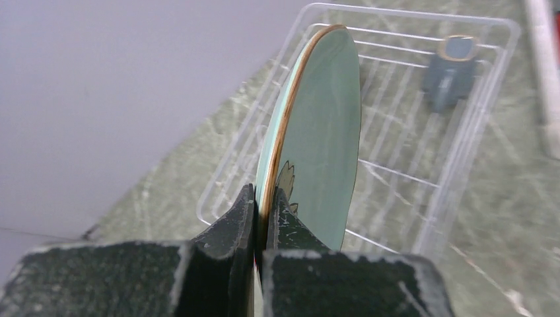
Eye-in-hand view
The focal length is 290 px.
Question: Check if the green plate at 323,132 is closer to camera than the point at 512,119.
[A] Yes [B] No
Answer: A

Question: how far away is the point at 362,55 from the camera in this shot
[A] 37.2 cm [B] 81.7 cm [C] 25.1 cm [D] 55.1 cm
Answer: D

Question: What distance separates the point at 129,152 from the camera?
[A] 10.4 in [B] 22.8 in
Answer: B

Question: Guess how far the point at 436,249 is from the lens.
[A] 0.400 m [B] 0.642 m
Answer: A

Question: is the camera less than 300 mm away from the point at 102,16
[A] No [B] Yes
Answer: A

